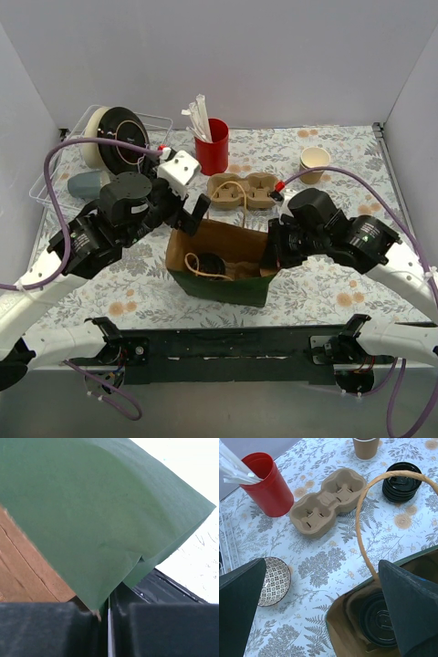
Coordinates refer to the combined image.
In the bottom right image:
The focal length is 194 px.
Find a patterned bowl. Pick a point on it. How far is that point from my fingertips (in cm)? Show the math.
Where the fingertips would meet: at (321, 563), depth ≈ 14.9 cm
Patterned bowl: at (276, 580), depth ≈ 49.3 cm
Ahead = object depth − fingertip depth = 49.3 − 14.9 = 34.4 cm
Right of the fingertips ≈ -11.9 cm
Down from the fingertips ≈ 8.5 cm
Distance = √(ahead² + right² + down²) = √(34.4² + (-11.9)² + 8.5²) = 37.4 cm
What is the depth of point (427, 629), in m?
0.081
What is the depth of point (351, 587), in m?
0.471
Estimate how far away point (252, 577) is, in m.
0.125
